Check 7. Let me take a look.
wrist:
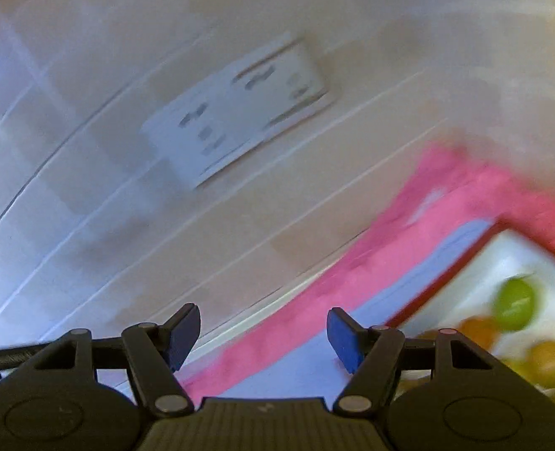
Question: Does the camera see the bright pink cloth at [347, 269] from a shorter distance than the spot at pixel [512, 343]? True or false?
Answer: False

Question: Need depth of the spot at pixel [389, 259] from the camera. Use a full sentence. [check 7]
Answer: The range from the camera to the spot at pixel [389, 259] is 0.362 m.

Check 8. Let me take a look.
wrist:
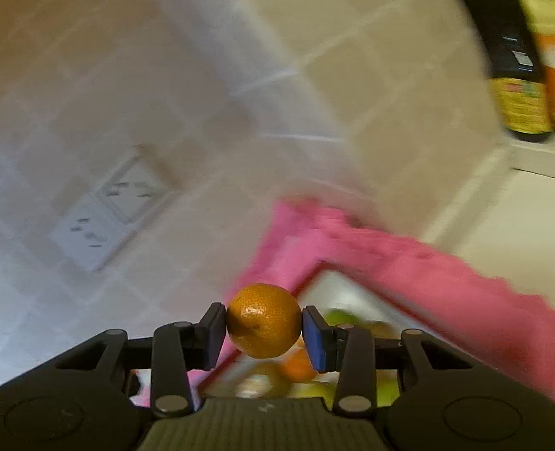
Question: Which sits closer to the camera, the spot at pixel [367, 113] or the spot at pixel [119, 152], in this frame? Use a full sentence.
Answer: The spot at pixel [367, 113] and the spot at pixel [119, 152] differ in depth, and the closer of them is the spot at pixel [367, 113].

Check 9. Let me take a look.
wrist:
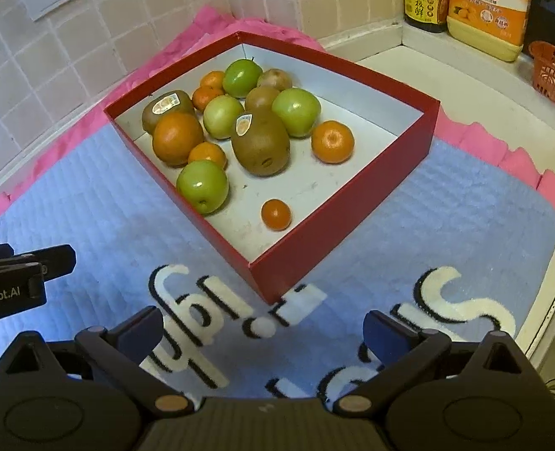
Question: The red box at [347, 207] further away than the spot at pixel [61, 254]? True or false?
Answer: True

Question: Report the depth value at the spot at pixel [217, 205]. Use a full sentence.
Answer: The spot at pixel [217, 205] appears at a camera distance of 0.268 m.

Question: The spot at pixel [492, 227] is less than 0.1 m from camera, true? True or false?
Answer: False

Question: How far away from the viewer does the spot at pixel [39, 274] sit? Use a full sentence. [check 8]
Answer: The camera is separated from the spot at pixel [39, 274] by 0.360 m.

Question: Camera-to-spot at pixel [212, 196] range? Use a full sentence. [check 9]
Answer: The spot at pixel [212, 196] has a depth from the camera of 0.260 m.

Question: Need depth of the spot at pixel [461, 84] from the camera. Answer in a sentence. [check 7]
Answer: The distance from the camera to the spot at pixel [461, 84] comes out to 0.288 m.

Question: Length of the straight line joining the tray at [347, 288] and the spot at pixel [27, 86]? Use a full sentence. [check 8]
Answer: The actual distance between the tray at [347, 288] and the spot at pixel [27, 86] is close to 0.490 m.

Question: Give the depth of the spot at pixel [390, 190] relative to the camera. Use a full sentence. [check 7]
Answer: Relative to the camera, the spot at pixel [390, 190] sits at a depth of 0.381 m.

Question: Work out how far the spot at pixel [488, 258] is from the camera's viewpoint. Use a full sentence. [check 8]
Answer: The z-distance from the camera to the spot at pixel [488, 258] is 0.325 m.

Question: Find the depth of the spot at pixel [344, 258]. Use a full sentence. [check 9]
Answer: The estimated depth of the spot at pixel [344, 258] from the camera is 0.241 m.

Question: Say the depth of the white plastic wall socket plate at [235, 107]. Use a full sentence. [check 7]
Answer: Measured from the camera, the white plastic wall socket plate at [235, 107] is 0.282 m away.

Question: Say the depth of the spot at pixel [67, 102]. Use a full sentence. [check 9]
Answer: The spot at pixel [67, 102] appears at a camera distance of 0.398 m.

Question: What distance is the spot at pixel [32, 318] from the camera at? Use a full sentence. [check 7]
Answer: The scene depth at the spot at pixel [32, 318] is 0.318 m.

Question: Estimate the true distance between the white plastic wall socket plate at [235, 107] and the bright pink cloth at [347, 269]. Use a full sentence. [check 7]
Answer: The estimated distance from the bright pink cloth at [347, 269] to the white plastic wall socket plate at [235, 107] is 0.229 m.

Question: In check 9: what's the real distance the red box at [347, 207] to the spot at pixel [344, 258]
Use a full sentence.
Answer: The distance from the red box at [347, 207] to the spot at pixel [344, 258] is 0.045 m.

